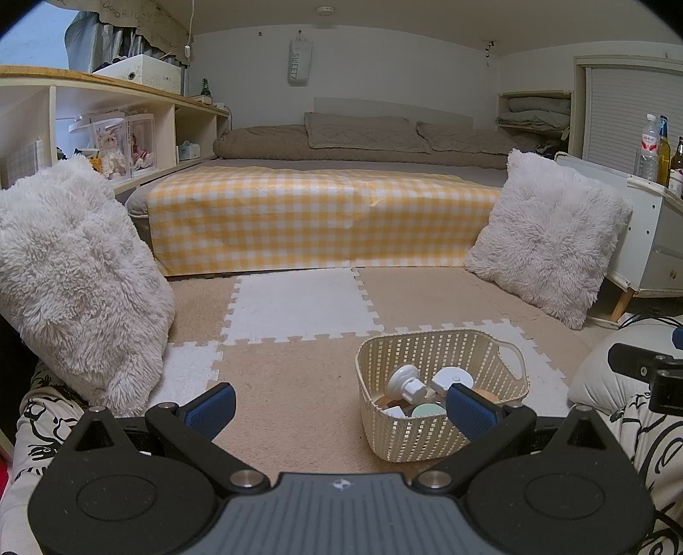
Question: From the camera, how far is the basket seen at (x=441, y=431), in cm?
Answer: 29.7 cm.

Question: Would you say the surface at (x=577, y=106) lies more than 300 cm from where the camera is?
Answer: Nope.

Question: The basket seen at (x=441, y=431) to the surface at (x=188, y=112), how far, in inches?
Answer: 63.8 in.

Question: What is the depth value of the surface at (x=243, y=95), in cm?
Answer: 165.0 cm.

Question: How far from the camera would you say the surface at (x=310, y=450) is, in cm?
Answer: 35.6 cm.

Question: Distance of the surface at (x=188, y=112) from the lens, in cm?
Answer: 118.4 cm.

